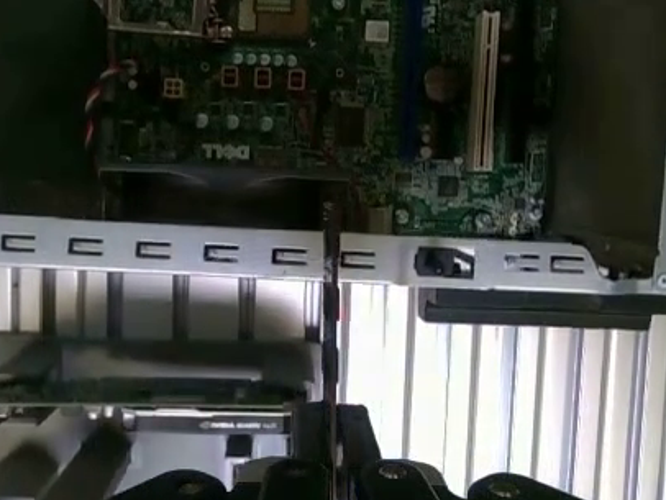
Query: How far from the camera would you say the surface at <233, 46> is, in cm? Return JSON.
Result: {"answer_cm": 35.4}
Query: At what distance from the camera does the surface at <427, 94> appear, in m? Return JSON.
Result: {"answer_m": 0.359}
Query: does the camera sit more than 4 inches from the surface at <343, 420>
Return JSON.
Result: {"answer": true}
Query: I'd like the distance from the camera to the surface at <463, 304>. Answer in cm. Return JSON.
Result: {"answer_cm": 24.0}
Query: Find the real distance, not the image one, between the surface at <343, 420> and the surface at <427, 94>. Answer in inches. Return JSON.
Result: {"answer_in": 9.6}
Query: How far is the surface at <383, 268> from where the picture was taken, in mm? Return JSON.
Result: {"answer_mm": 214}
